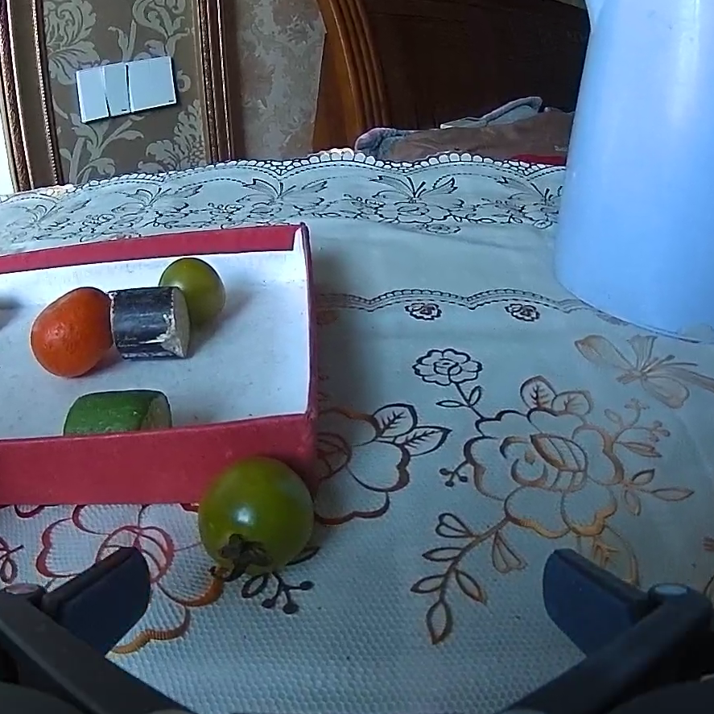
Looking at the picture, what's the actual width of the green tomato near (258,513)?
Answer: I'd put it at 3 cm.
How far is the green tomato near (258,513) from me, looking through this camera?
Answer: I'd estimate 16 cm.
